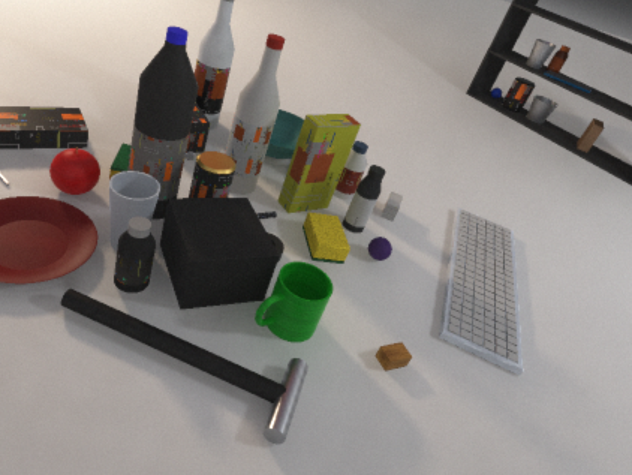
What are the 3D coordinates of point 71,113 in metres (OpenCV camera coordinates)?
(-0.481, -0.245, 0.948)

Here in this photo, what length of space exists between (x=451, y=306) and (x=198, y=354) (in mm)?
450

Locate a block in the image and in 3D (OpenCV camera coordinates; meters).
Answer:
[393, 355], at (0.106, 0.165, 0.751)

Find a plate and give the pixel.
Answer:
(23, 240)

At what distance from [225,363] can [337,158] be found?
46.6cm

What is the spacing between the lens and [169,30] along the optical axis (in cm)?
68.3

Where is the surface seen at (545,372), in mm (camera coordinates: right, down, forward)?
(359, 209, 865)

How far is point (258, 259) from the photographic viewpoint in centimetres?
71.5

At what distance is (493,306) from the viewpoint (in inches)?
36.70

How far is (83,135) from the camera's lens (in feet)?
3.021

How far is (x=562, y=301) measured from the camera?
1042 millimetres

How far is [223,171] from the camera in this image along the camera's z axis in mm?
801

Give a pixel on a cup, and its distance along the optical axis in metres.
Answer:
[131, 206], 0.697 metres

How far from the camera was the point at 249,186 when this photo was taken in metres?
0.981

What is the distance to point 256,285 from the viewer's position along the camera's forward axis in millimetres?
750

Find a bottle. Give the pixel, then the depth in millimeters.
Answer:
[163,117], 729 millimeters

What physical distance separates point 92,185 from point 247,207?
0.876ft
